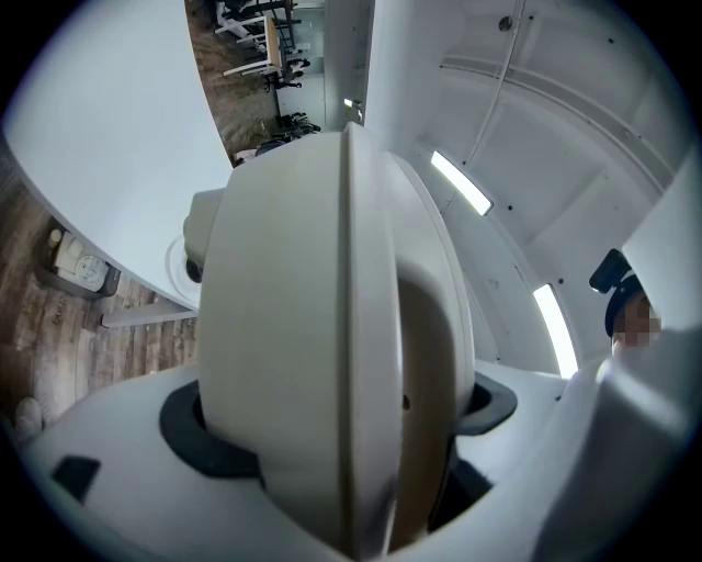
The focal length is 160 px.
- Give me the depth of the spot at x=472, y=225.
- Roughly 2.05 metres
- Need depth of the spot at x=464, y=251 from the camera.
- Roughly 2.28 metres
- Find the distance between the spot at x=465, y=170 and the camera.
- Roughly 1.96 metres
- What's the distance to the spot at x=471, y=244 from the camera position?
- Roughly 2.14 metres
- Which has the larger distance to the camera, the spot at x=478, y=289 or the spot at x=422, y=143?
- The spot at x=422, y=143
